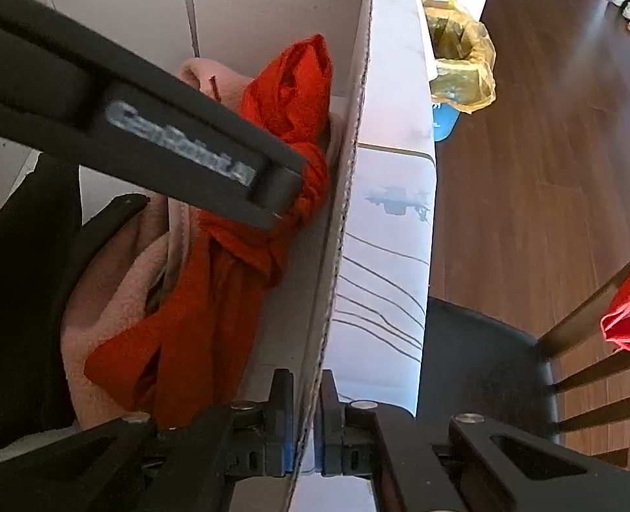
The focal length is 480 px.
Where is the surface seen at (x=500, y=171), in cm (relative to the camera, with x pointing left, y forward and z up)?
(-49.7, 123.0, 22.7)

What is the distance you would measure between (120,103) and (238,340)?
0.125 metres

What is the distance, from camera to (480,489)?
69mm

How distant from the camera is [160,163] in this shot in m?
0.085

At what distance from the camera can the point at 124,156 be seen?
8.0 cm

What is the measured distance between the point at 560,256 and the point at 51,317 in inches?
46.51

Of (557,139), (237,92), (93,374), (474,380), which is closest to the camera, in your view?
(93,374)

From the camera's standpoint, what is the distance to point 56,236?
0.668ft

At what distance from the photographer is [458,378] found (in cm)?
56.1

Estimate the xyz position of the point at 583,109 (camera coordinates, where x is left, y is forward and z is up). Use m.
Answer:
(-0.896, 1.401, 0.492)

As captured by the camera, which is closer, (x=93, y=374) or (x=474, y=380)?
(x=93, y=374)

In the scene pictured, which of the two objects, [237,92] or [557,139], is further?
[557,139]

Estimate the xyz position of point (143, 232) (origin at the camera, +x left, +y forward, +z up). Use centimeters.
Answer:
(7.5, 20.6, 1.0)

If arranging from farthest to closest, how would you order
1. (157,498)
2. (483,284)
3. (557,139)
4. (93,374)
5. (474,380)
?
(557,139), (483,284), (474,380), (93,374), (157,498)

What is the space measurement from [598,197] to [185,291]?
136.3 centimetres

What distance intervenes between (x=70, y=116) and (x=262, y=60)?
23.3 cm

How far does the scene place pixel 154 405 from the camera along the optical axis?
6.46 inches

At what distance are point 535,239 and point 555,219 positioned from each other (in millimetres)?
103

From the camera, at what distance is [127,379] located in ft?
0.530

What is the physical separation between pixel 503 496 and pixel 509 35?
1848 mm

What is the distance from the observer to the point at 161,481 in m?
0.063

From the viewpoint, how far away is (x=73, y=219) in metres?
0.208

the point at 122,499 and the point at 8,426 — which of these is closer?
the point at 122,499
